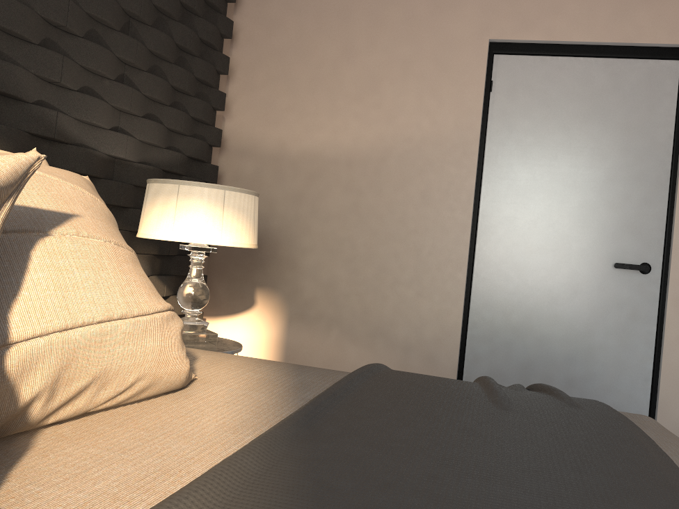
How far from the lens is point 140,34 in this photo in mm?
2715

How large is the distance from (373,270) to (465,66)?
47.0 inches

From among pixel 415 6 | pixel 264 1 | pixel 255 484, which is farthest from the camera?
pixel 264 1

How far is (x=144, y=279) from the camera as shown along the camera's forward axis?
3.52 ft

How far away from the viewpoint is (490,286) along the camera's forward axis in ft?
10.4

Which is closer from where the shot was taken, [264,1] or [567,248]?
[567,248]

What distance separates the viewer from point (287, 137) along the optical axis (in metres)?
3.48

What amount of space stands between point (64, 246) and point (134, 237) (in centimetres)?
196

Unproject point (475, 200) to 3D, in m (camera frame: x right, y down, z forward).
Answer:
(0.72, -0.29, 3.20)

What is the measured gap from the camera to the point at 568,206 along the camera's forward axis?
3066 millimetres

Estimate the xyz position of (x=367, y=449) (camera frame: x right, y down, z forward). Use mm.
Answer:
(39, 269, 849)

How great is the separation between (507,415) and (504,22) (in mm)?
2590

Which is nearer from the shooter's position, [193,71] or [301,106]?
[193,71]

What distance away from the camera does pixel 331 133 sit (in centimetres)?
340

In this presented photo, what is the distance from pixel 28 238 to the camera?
89 centimetres

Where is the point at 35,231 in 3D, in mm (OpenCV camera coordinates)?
(-426, -33, 912)

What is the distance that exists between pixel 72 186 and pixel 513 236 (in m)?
2.46

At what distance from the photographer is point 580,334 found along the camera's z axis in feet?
9.96

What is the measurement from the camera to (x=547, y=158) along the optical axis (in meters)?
3.10

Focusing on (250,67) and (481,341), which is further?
(250,67)

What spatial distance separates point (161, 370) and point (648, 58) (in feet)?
9.56

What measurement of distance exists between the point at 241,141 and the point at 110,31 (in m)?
1.11

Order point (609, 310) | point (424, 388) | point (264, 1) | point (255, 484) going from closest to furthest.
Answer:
point (255, 484) < point (424, 388) < point (609, 310) < point (264, 1)
